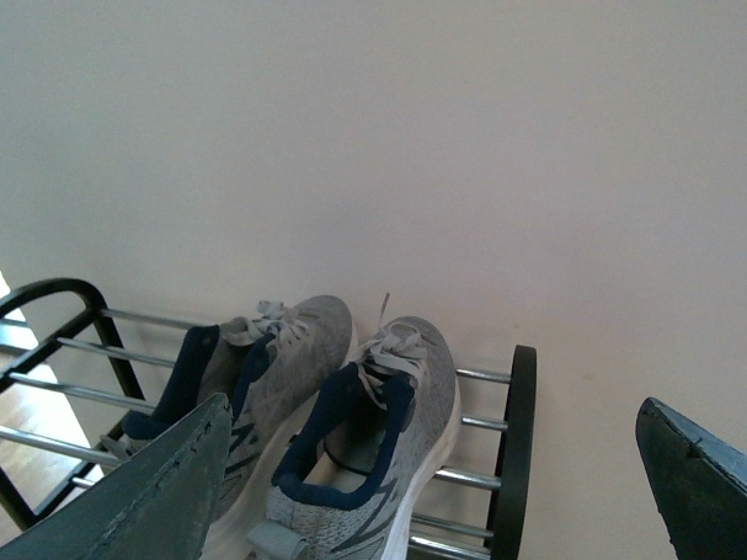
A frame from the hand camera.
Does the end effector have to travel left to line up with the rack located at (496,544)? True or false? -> False.
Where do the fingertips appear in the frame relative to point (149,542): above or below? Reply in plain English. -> The fingertips appear above point (149,542) in the frame.
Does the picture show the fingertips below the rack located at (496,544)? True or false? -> False.
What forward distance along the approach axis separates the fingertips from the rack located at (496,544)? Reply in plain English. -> The along-axis distance from the fingertips to the rack located at (496,544) works out to 114 mm.
